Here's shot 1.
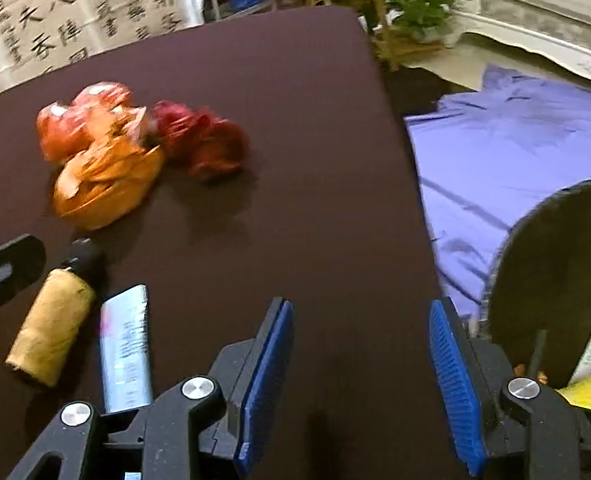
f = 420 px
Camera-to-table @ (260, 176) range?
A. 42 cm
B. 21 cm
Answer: B
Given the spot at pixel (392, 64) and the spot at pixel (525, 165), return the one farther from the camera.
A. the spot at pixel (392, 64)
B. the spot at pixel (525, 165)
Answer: A
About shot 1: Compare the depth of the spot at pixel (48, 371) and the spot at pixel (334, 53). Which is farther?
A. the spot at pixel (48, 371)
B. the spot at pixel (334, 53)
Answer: B
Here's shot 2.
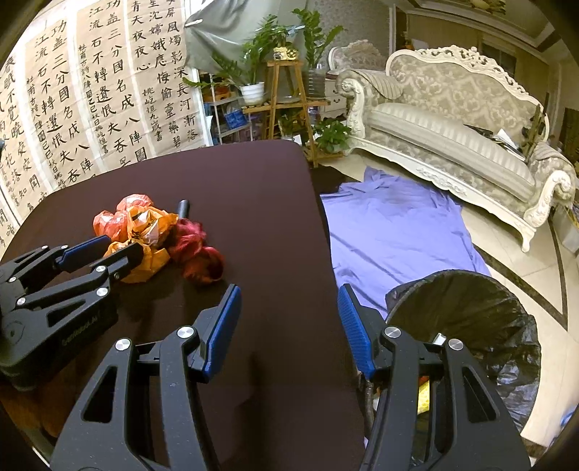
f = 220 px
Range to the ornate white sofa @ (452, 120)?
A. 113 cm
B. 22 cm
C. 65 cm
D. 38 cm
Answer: A
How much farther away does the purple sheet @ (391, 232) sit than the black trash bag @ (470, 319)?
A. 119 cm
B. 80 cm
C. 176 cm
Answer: B
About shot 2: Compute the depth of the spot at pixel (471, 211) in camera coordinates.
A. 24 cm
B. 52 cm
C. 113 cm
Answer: C
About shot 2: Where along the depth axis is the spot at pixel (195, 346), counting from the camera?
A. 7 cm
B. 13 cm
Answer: A
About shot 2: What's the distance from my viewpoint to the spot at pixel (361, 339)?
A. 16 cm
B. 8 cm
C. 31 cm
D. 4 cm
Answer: B
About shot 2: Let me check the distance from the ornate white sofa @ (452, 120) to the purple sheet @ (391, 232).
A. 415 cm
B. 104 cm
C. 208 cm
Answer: B
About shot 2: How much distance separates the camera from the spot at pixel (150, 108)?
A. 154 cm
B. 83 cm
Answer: B
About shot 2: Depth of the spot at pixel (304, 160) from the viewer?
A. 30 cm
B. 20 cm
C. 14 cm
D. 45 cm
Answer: A
